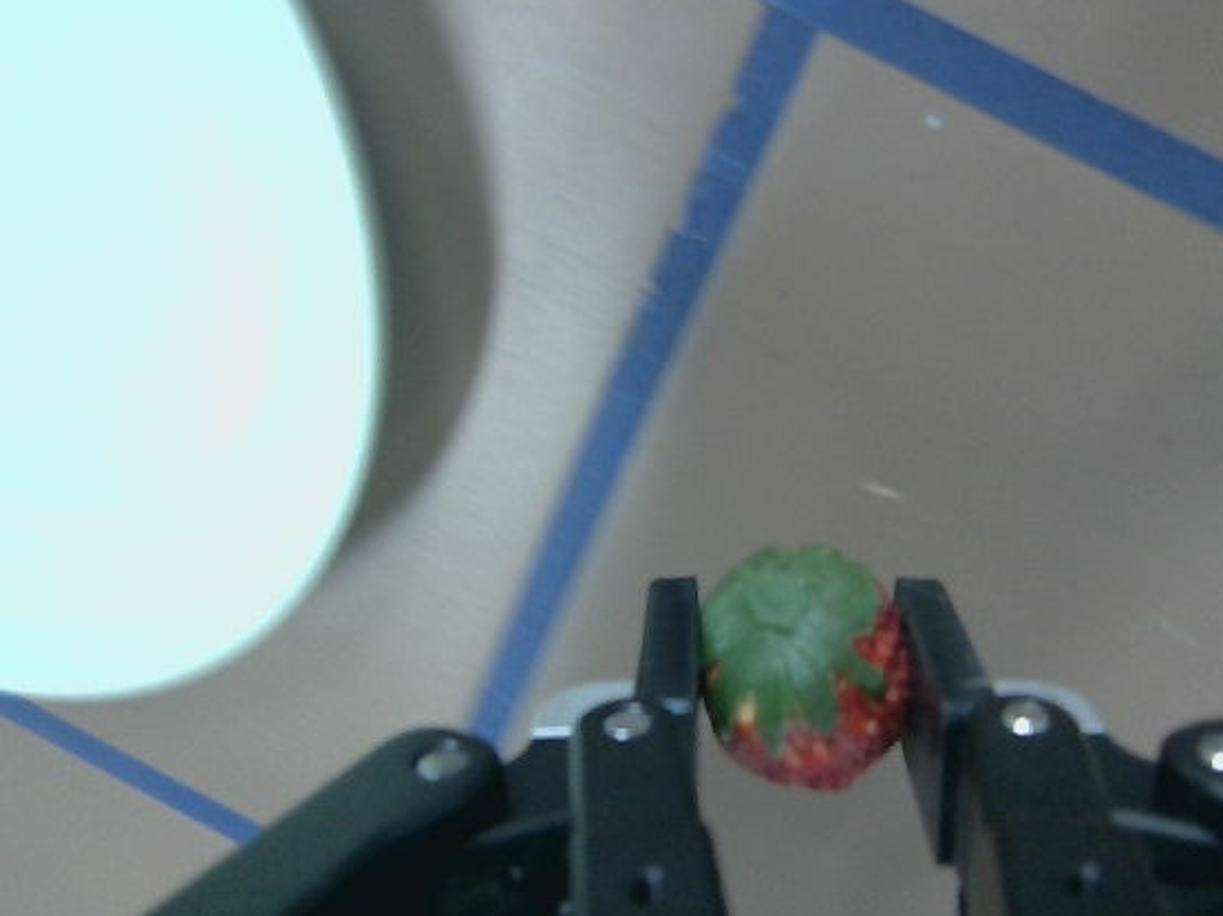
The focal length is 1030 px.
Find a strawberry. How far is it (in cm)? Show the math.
Position in the image: (802, 627)
Edges: (800, 551), (811, 787)
Size in pixels = sqrt((811 - 800)^2 + (787 - 551)^2) = 236 px
Real size: about 3.0 cm
Distance = focal length * real size / size in pixels = 1030 * 3.0 / 236 = 13.1 cm
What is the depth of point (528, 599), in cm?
21.6
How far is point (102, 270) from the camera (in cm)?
20.1
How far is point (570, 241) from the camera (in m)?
0.188
